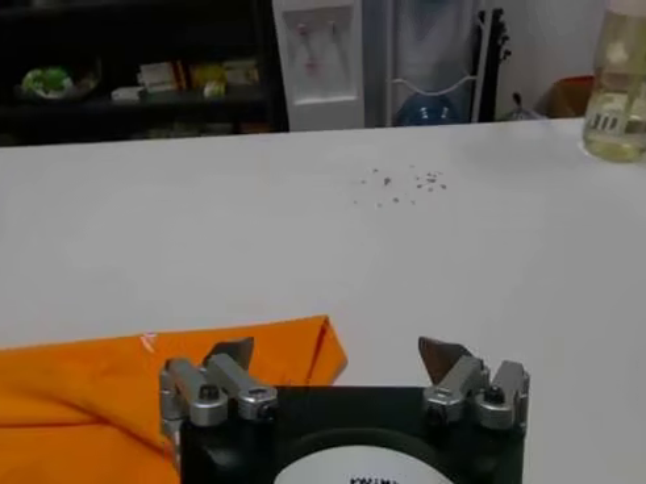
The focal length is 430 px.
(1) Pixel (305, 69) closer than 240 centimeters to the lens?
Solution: Yes
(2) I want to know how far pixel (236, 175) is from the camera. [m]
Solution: 0.596 meters
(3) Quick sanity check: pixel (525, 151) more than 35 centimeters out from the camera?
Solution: Yes
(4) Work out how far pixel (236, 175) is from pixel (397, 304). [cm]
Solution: 31.5 centimeters
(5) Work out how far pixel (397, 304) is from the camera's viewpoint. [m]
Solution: 0.391 meters
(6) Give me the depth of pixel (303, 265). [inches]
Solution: 17.4 inches
